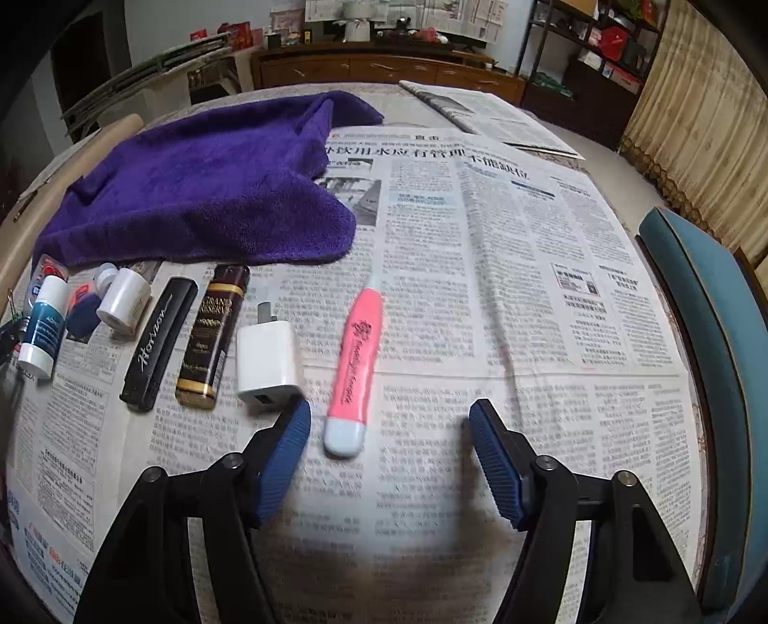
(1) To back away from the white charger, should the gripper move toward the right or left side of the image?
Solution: right
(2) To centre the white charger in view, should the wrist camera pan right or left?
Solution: left
